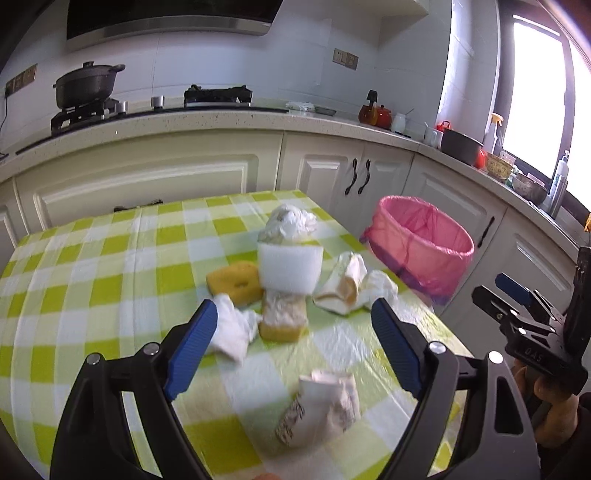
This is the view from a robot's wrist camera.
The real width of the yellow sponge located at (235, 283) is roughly 0.063 m.
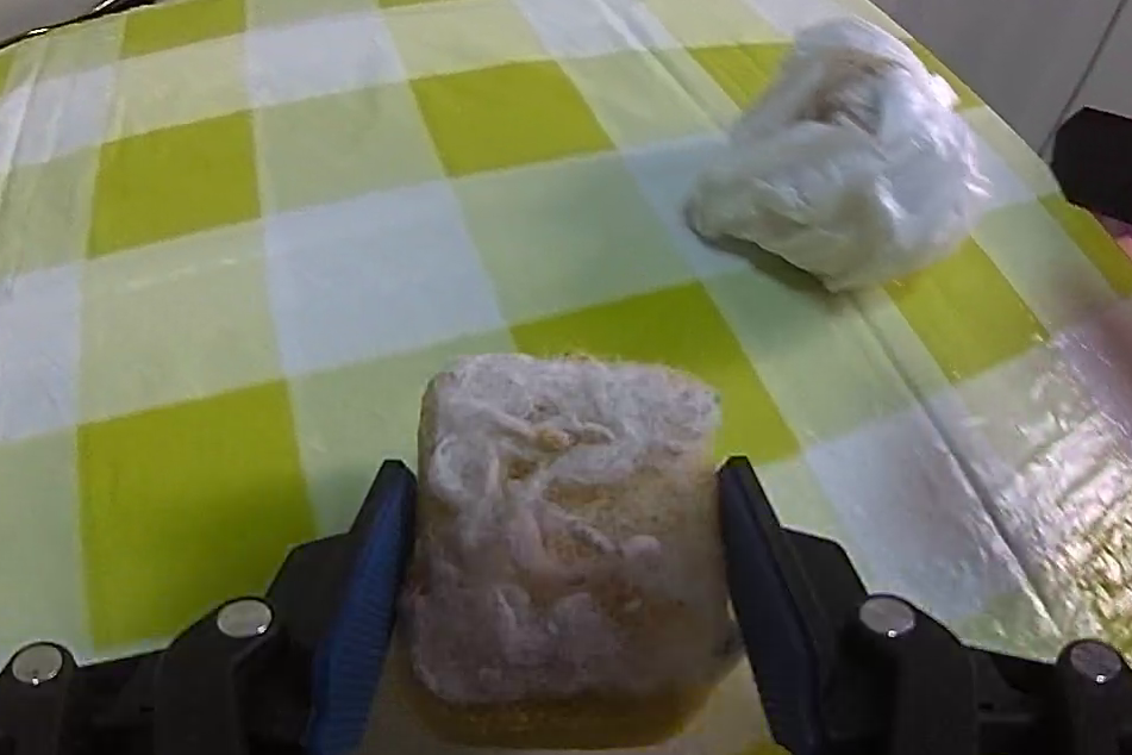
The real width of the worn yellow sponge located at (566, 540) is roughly 0.046 m.
